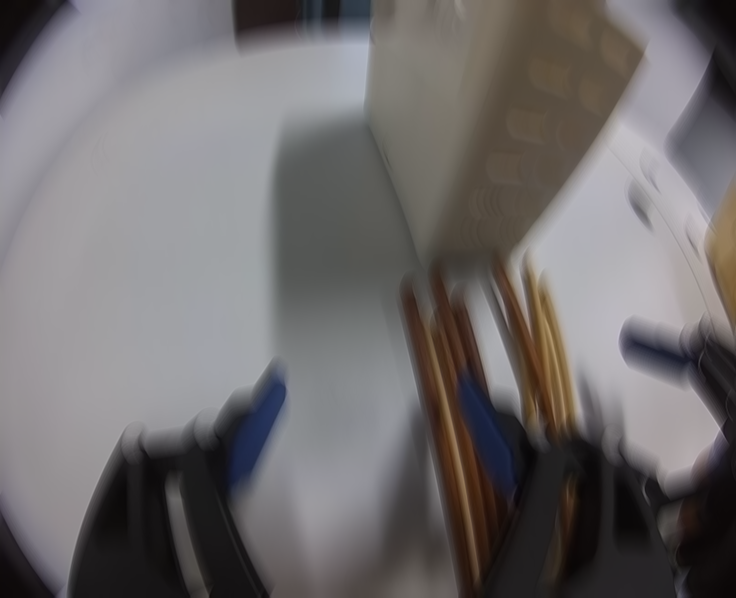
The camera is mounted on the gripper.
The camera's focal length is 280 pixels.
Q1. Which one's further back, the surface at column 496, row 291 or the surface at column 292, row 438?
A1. the surface at column 496, row 291

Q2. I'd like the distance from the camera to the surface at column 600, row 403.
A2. 15cm

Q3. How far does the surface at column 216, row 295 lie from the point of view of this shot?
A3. 16cm

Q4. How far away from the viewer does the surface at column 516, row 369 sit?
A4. 15cm

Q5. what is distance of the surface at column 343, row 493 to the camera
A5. 12cm

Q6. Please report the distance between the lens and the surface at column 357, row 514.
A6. 11cm

